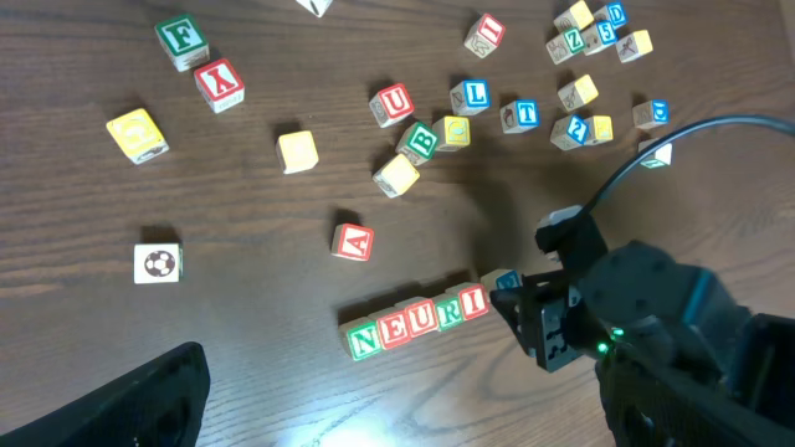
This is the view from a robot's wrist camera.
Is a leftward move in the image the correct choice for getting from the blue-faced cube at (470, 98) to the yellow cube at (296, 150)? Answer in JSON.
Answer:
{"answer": "yes"}
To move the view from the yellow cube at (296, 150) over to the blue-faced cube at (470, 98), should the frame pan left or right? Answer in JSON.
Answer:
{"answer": "right"}
